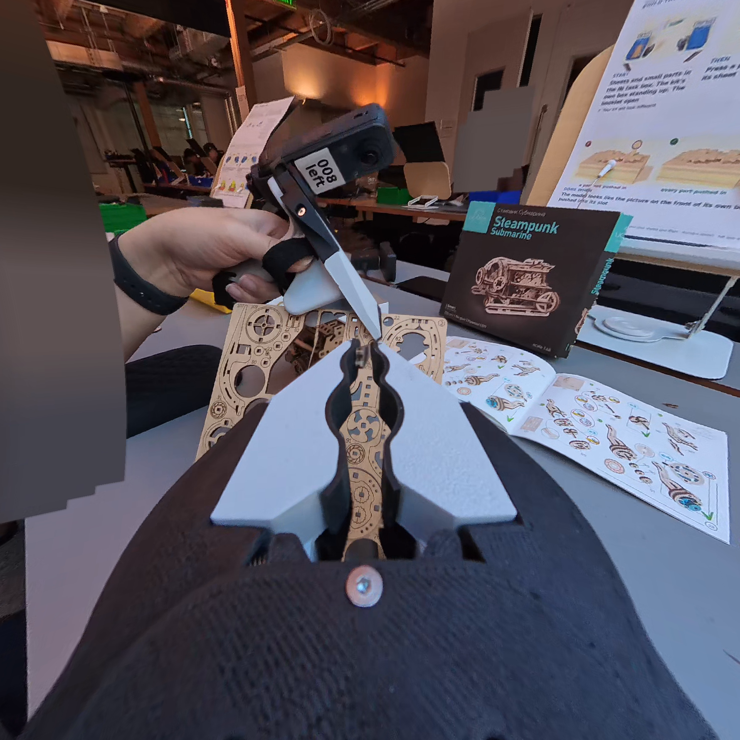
Q: Estimate, in the real 3D scene, the distance from pixel [226, 541] to pixel [733, 730]. Give it in inches. Return JSON.
A: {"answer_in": 9.8}
Q: Distance of pixel [387, 647] from the lens, in inches? Return JSON.
A: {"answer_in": 1.7}
Q: The parts sheet at [256, 360]: less than 5 in from camera? Return JSON.
A: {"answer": false}
Q: Tell me how far into the scene pixel [437, 58] sits, measured from the camera. Give it in inches. Return JSON.
A: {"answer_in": 168.5}
Q: Work out how far pixel [387, 647] is from the parts sheet at [256, 360]. Give it in inches. Return JSON.
A: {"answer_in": 8.1}
